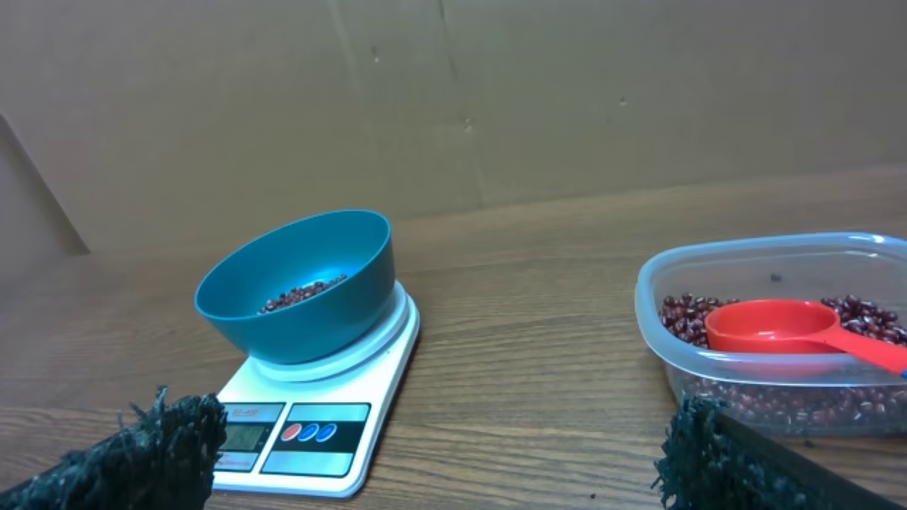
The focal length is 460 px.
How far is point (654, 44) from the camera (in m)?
0.504
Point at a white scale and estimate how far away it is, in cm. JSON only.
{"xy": [309, 408], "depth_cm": 34.1}
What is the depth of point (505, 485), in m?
0.275
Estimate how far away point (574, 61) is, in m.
0.531
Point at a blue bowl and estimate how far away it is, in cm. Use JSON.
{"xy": [332, 245], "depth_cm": 46.4}
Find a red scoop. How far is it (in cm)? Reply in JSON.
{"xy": [770, 326], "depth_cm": 27.6}
